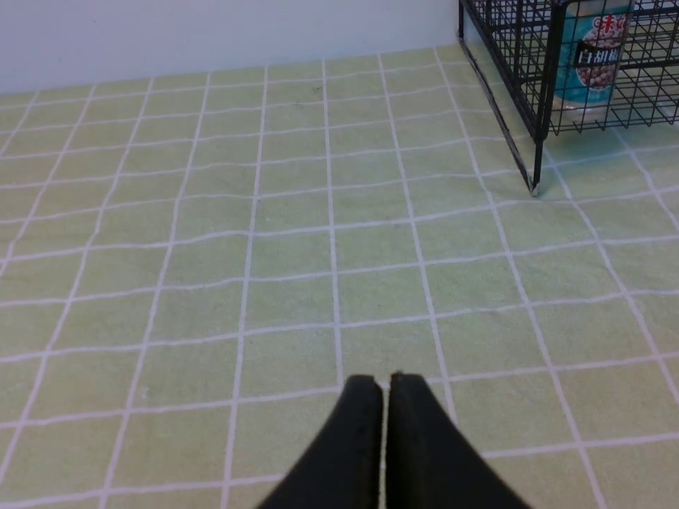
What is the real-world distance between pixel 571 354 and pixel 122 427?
0.205 metres

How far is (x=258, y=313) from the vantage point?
331 millimetres

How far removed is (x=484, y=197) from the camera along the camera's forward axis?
38.6 cm

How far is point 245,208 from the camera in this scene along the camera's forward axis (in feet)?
1.320

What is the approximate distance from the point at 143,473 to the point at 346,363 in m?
0.098

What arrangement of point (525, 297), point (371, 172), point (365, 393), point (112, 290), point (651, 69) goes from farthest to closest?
1. point (651, 69)
2. point (371, 172)
3. point (112, 290)
4. point (525, 297)
5. point (365, 393)

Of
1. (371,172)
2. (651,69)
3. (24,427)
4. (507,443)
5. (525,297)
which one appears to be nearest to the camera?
(507,443)

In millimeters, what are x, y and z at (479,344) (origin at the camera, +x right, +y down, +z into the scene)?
(67, 43, 301)

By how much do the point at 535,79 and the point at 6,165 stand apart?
14.52 inches

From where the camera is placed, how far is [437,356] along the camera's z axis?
298 mm

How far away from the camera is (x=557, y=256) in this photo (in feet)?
1.116

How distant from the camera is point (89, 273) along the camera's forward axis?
368mm

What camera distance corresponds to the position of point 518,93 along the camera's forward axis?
1.293ft

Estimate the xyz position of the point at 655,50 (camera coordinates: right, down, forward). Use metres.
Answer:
(0.250, -0.162, 0.499)

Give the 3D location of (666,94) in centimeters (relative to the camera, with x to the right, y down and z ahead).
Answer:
(22.9, -11.2, 44.1)

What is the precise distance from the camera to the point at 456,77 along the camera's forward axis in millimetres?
509

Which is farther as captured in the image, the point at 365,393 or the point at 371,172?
the point at 371,172

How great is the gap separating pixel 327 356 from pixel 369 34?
0.340 meters

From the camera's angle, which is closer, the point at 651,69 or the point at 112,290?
the point at 112,290

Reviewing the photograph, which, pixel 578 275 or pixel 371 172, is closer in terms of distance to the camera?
pixel 578 275

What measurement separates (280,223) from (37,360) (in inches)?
5.85

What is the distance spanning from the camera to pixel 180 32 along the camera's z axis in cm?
53.8

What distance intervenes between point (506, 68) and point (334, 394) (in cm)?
25.0
